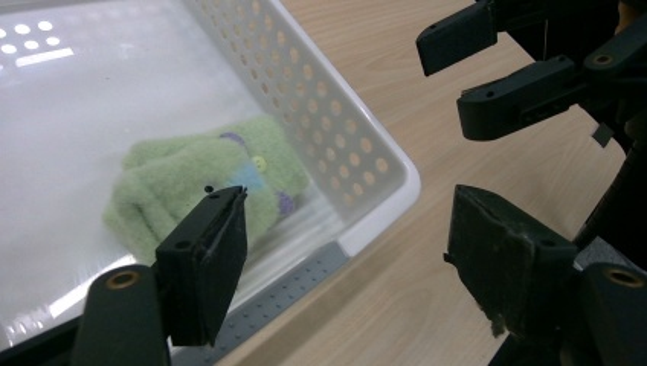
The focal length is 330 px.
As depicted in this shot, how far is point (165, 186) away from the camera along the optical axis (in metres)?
0.158

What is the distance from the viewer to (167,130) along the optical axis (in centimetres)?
23.0

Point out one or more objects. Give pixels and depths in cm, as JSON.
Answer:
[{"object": "cloth", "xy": [199, 186], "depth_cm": 16.6}]

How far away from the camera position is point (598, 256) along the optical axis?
1.103 metres

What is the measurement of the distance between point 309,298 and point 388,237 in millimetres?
78

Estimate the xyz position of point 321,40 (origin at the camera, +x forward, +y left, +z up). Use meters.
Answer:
(0.334, 0.001, 0.144)

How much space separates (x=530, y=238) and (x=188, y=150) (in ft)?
0.507

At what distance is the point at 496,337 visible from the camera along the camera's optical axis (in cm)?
23.8

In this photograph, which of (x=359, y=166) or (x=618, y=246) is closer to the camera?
(x=359, y=166)

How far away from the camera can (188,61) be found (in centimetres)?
26.4

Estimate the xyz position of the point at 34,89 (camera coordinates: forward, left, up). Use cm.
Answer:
(21.3, 18.7, 6.1)

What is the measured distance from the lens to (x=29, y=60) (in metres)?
0.221

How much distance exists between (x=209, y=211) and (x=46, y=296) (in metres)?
0.153

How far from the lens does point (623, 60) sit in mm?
116

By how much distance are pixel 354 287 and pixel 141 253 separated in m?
0.133

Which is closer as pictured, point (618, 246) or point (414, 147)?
point (414, 147)

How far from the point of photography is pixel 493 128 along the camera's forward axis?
0.129 meters

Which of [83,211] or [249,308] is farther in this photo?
[83,211]
